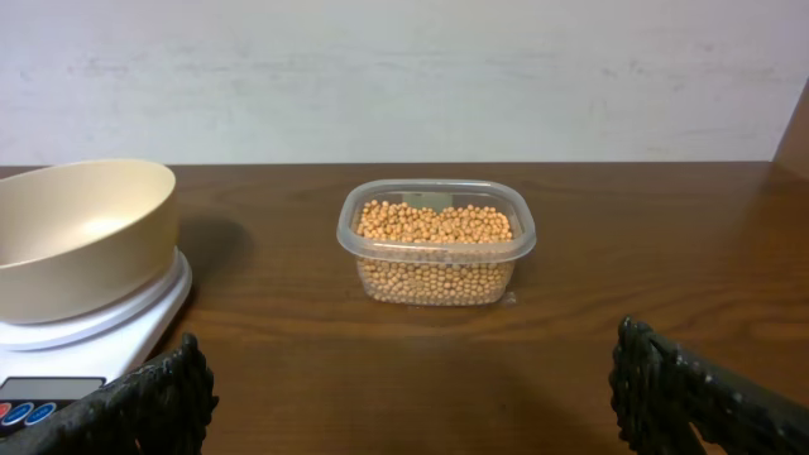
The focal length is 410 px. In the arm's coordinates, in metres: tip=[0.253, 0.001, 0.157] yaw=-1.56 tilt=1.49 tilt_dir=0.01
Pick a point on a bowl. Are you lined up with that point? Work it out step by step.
Bowl: pixel (89, 212)
Going straight down, the gripper lands: below the picture
Error right in the picture ≈ -0.289 m
Error up in the picture ≈ 0.264 m
Picture right, in the arm's axes = (cos(yaw), sin(yaw)) = (cos(-1.56), sin(-1.56)) = (0.011, -1.000)
Picture up, in the arm's axes = (-sin(yaw), cos(yaw)) = (1.000, 0.011)
Move = error right × picture right + error up × picture up = -0.289 × (0.011, -1.000) + 0.264 × (1.000, 0.011) = (0.261, 0.292) m
Goal = tip + move = (0.253, 0.001) + (0.261, 0.292) = (0.514, 0.293) m
Distance to move = √(0.261² + 0.292²) = 0.392 m
Lined up (within 0.02 m)? 0.392 ≥ 0.02, so no
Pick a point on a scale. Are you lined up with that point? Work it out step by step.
Scale: pixel (63, 355)
Going straight down, the gripper lands: below the picture
Error right in the picture ≈ -0.237 m
Error up in the picture ≈ 0.136 m
Picture right, in the arm's axes = (cos(yaw), sin(yaw)) = (cos(-1.56), sin(-1.56)) = (0.011, -1.000)
Picture up, in the arm's axes = (-sin(yaw), cos(yaw)) = (1.000, 0.011)
Move = error right × picture right + error up × picture up = -0.237 × (0.011, -1.000) + 0.136 × (1.000, 0.011) = (0.133, 0.238) m
Goal = tip + move = (0.253, 0.001) + (0.133, 0.238) = (0.386, 0.239) m
Distance to move = √(0.133² + 0.238²) = 0.273 m
Lined up (within 0.02 m)? 0.273 ≥ 0.02, so no
